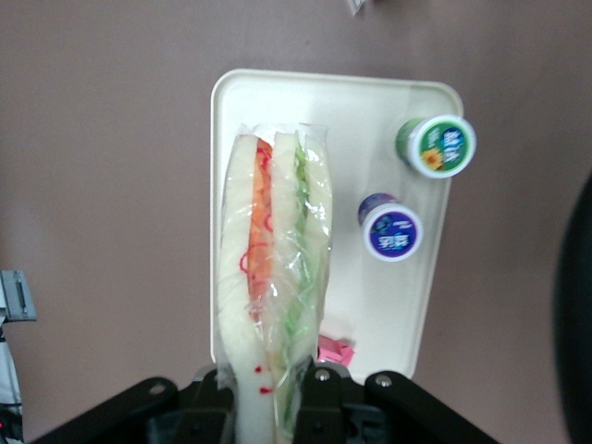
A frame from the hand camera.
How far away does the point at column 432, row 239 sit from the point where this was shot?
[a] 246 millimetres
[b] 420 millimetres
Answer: [b] 420 millimetres
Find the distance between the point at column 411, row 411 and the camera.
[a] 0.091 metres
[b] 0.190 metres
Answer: [a] 0.091 metres
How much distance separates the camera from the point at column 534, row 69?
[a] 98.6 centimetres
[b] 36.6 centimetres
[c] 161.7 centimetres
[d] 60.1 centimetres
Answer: [b] 36.6 centimetres
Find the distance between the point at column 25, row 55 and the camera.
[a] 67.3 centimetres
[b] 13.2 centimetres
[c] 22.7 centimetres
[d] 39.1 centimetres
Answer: [d] 39.1 centimetres
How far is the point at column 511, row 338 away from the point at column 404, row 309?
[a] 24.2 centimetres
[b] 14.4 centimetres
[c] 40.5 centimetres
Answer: [b] 14.4 centimetres
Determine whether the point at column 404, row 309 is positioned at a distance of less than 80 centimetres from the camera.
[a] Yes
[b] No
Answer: [a] Yes
